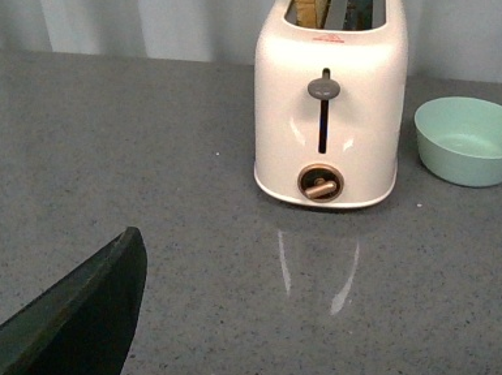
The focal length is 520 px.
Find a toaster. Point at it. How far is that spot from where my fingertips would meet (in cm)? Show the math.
Where the fingertips would meet: pixel (347, 249), depth ≈ 10.2 cm
Toaster: pixel (330, 83), depth ≈ 38.3 cm
Ahead = object depth − fingertip depth = 38.3 − 10.2 = 28.1 cm
Right of the fingertips ≈ 1.2 cm
Down from the fingertips ≈ -6.3 cm
Total distance = √(ahead² + right² + down²) = √(28.1² + 1.2² + (-6.3)²) = 28.8 cm
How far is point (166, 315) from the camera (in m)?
0.375
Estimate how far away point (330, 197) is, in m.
0.445
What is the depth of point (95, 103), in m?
0.655
